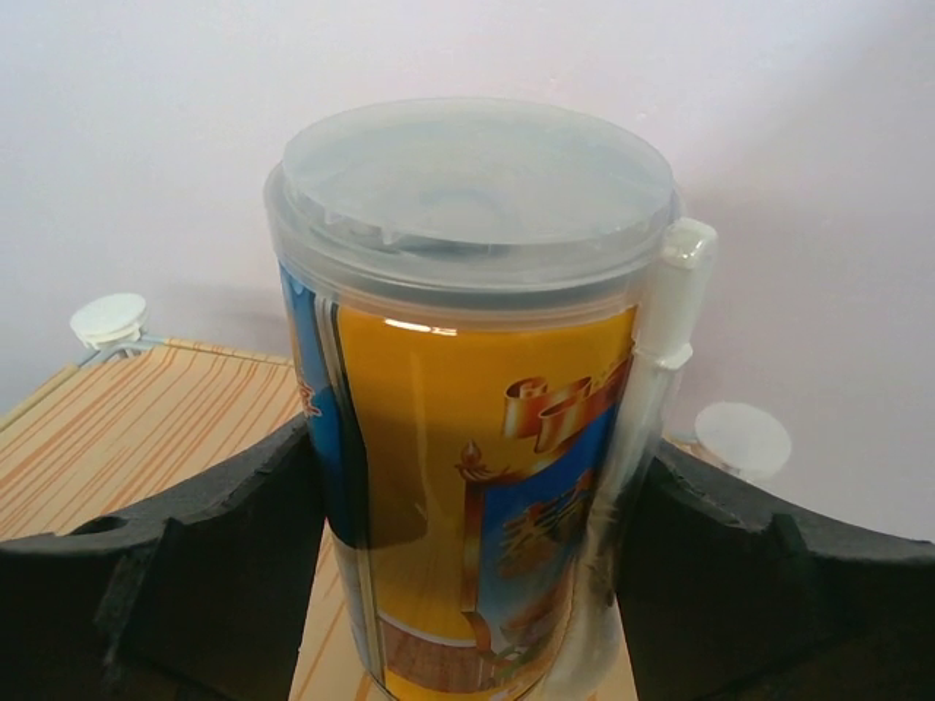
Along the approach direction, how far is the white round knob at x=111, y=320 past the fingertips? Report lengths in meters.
The white round knob at x=111, y=320 is 0.113 metres ahead.
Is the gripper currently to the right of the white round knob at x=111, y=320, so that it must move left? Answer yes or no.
yes
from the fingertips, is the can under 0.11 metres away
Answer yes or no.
yes
